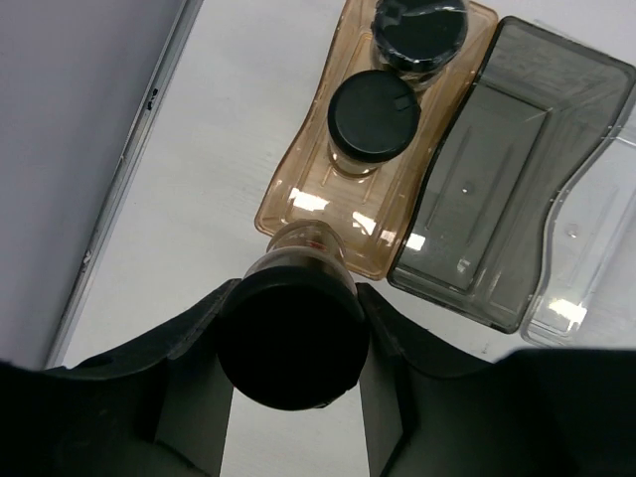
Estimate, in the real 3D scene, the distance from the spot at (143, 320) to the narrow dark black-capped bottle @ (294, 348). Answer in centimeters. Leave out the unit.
23.0
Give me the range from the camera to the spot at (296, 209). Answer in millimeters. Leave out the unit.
219
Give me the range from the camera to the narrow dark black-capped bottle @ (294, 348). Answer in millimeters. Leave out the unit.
102
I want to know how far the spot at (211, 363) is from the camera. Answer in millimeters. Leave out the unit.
103
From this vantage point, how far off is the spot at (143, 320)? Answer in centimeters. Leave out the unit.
29.4
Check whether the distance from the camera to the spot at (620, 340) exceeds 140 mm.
yep
